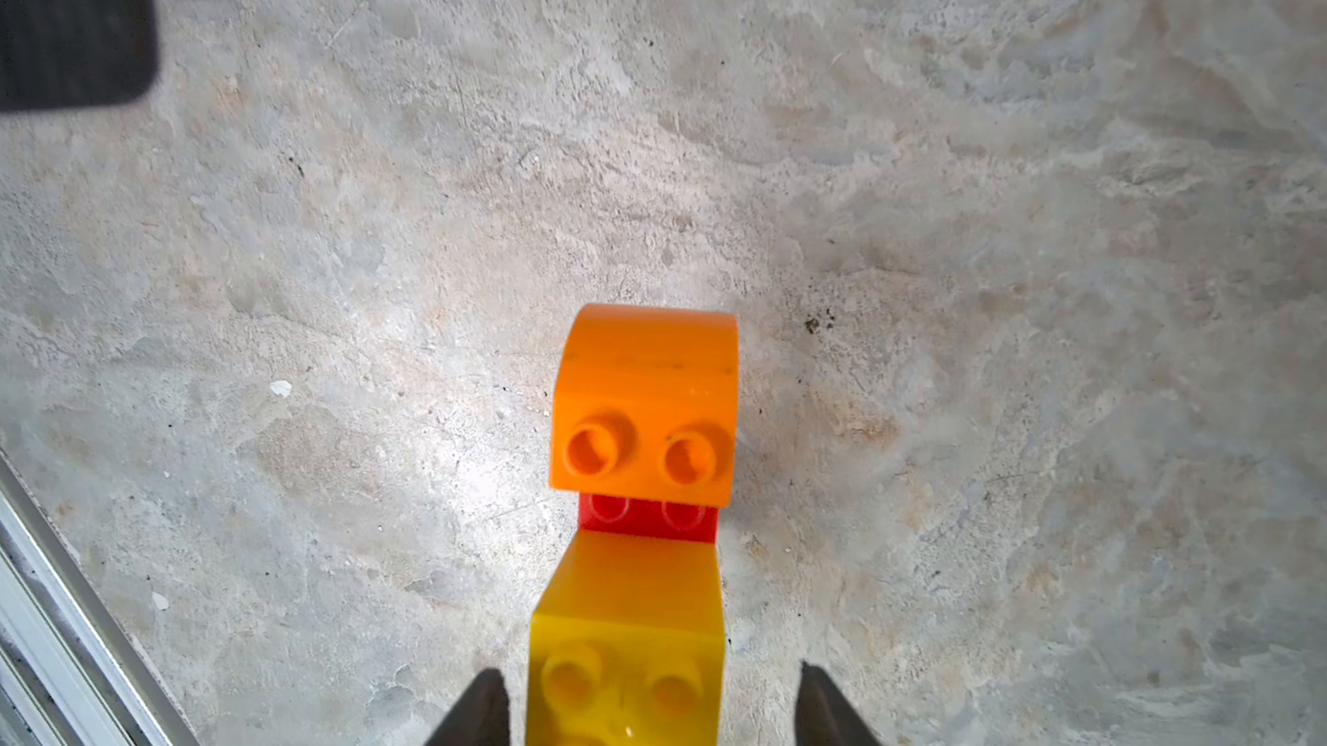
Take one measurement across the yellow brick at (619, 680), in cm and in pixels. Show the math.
True span: about 3.2 cm
Edge pixels: (530, 673), (720, 690)
Span in the image = sqrt((720 - 530)^2 + (690 - 673)^2) = 191 px
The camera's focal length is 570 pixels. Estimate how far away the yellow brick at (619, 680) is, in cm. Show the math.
Depth = focal length * true span / span in the image = 570 * 3.2 / 191 = 9.5 cm
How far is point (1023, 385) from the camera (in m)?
0.21
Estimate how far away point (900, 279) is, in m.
0.22
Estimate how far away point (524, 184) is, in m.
0.23
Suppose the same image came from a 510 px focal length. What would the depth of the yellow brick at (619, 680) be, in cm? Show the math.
Depth = focal length * true span / span in the image = 510 * 3.2 / 191 = 8.5 cm
